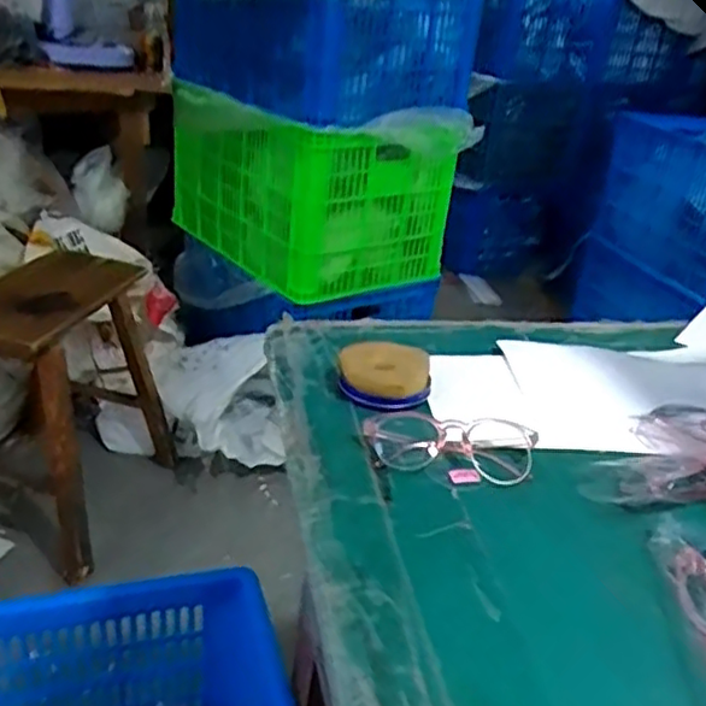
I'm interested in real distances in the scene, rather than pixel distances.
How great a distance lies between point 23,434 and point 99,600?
88.7cm

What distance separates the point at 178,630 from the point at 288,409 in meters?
0.518

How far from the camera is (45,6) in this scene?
6.903 ft

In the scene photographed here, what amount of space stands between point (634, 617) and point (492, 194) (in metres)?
2.293

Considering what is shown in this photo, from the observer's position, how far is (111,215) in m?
2.032

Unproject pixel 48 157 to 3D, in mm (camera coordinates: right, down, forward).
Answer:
(-778, -501, 1932)

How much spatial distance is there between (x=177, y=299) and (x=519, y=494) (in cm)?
145.4

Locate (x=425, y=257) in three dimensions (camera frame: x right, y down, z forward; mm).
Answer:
(177, -233, 1839)

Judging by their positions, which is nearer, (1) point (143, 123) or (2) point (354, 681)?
(2) point (354, 681)

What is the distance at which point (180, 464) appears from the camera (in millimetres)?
1683

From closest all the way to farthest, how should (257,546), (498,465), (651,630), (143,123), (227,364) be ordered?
(651,630) < (498,465) < (257,546) < (227,364) < (143,123)

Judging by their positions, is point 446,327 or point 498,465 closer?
point 498,465

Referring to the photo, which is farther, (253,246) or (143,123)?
(143,123)

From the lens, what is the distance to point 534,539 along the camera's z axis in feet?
1.571

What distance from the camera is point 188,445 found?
1682 mm

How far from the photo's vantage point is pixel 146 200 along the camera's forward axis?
2033 mm

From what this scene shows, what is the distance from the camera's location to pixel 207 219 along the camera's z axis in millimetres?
1941

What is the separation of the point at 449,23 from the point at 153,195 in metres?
0.901

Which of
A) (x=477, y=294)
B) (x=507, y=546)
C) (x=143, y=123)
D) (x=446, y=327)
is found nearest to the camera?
(x=507, y=546)

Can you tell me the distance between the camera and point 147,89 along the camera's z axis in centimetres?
189.7

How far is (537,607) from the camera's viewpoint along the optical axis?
0.430m

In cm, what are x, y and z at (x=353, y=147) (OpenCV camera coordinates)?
(0.1, -42.6, 156.6)

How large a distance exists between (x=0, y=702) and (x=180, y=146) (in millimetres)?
1492
